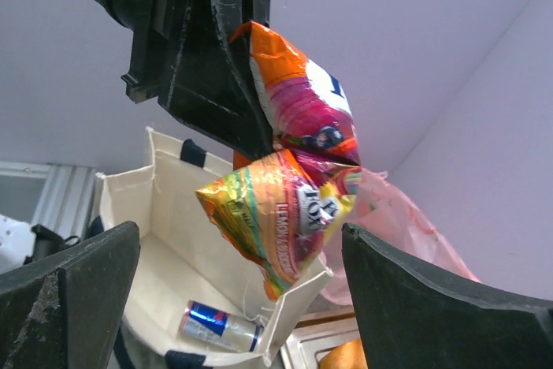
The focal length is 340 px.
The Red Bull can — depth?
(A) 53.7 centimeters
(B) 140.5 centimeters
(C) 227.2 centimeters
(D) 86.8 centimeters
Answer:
(A)
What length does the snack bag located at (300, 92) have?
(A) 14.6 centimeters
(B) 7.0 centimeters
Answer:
(B)
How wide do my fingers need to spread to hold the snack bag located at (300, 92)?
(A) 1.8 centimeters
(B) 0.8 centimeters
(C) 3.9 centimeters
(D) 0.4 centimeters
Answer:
(C)
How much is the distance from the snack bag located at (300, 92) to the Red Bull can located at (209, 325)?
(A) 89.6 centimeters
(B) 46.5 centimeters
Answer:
(B)
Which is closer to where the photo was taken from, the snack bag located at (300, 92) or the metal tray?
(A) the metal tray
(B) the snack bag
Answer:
(B)
